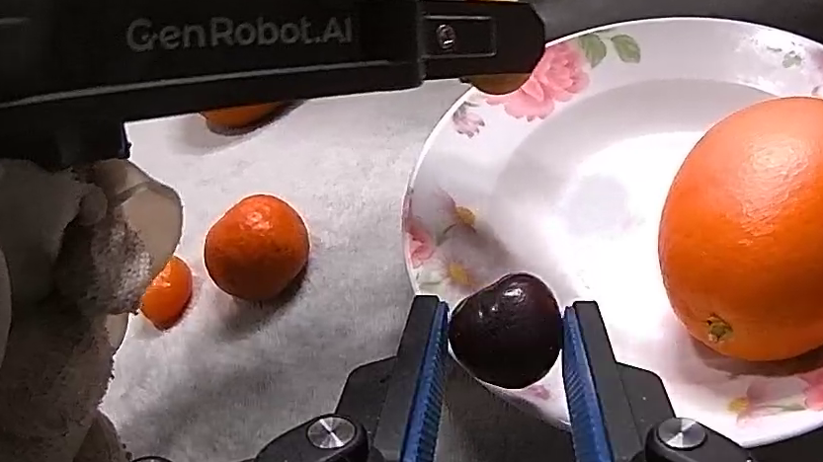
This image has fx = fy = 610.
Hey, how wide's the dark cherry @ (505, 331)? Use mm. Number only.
23
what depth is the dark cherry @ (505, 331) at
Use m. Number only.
0.115
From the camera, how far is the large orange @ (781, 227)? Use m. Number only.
0.125
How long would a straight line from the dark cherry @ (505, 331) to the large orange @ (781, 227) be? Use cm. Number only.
6.5
